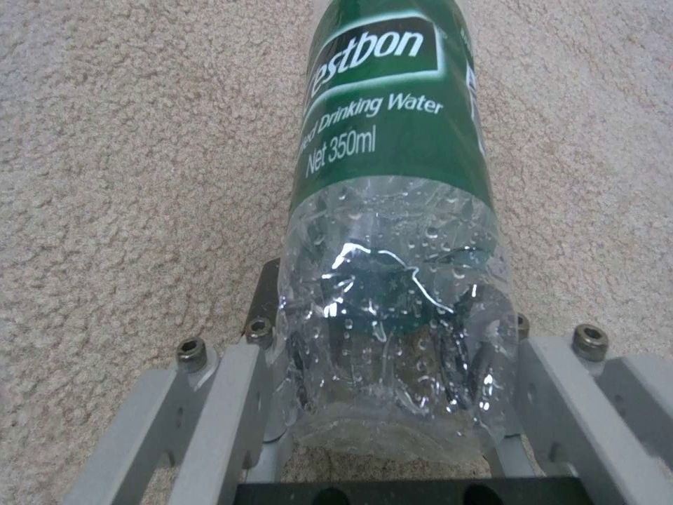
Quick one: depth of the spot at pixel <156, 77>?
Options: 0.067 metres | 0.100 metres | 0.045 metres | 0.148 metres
0.148 metres
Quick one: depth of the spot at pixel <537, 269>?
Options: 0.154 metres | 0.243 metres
0.154 metres
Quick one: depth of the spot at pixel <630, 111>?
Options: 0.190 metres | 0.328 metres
0.190 metres
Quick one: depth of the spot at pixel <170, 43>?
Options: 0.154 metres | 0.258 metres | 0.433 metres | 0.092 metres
0.154 metres
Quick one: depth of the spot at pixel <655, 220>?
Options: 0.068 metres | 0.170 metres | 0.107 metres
0.170 metres
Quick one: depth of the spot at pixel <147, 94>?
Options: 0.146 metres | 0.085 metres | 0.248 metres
0.146 metres
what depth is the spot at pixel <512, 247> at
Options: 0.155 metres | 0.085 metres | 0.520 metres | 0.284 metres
0.155 metres
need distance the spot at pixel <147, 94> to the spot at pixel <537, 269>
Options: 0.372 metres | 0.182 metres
0.182 metres
